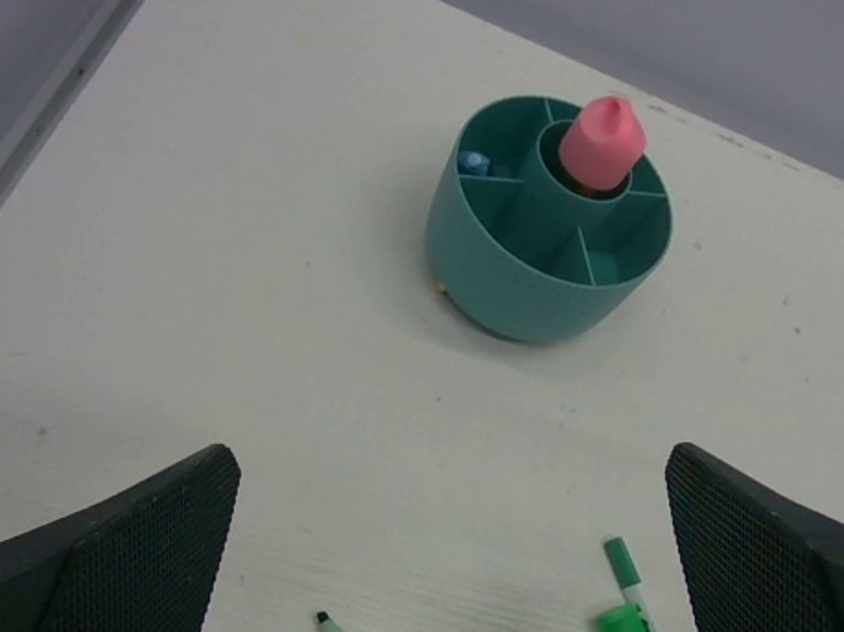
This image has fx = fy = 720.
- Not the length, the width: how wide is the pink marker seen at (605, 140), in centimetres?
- ~4.0 cm
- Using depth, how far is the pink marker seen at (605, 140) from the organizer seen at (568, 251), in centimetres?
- ~7.6 cm
